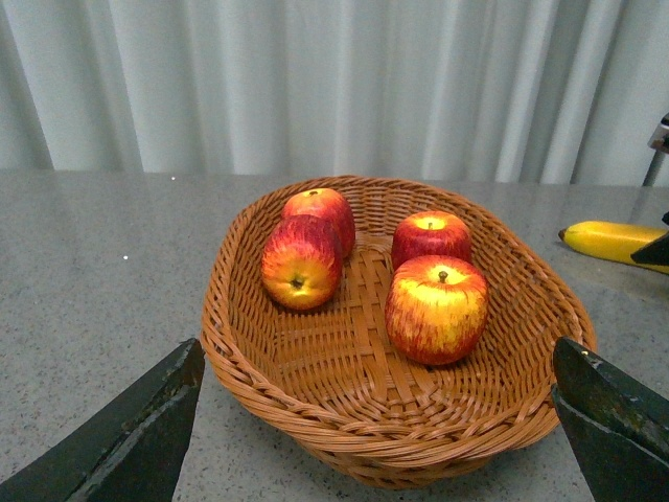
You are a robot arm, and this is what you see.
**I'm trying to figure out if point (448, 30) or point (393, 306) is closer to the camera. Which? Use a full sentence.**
Between point (448, 30) and point (393, 306), the one closer to the camera is point (393, 306).

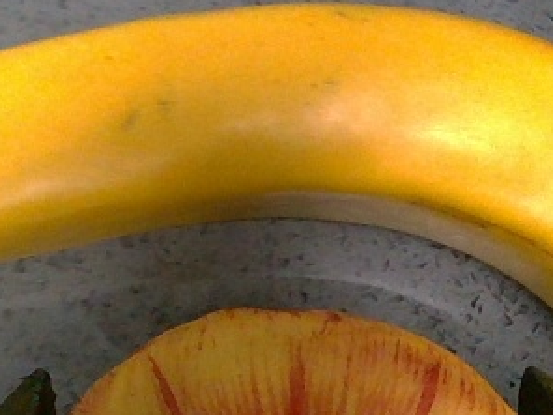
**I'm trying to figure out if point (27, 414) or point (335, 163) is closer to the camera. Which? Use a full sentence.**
Between point (27, 414) and point (335, 163), the one closer to the camera is point (27, 414).

